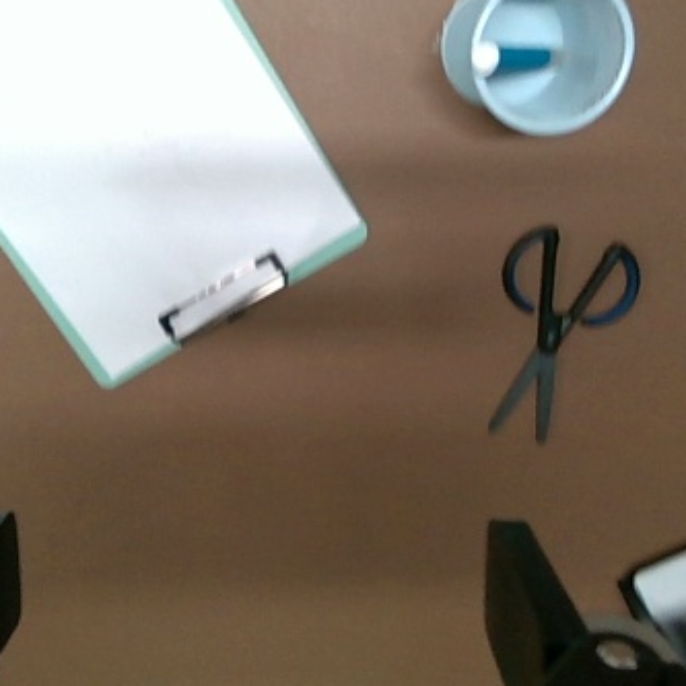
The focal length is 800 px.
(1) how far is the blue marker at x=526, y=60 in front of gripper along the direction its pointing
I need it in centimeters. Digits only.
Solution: 35.6
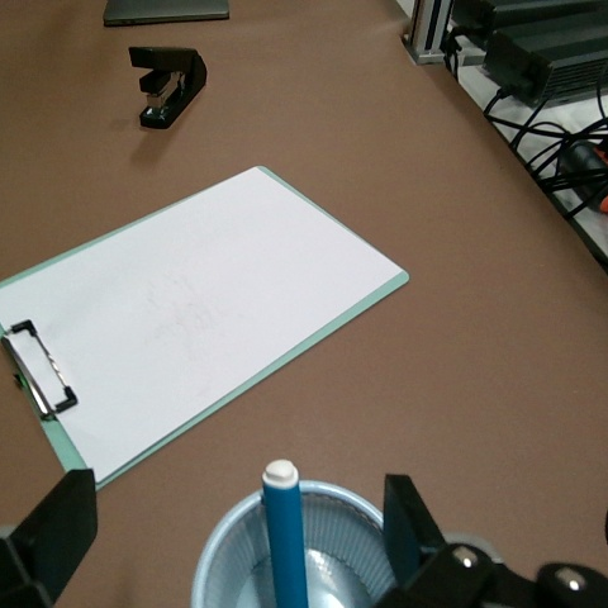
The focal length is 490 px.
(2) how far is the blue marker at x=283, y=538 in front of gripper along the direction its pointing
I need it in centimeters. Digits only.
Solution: 3.0
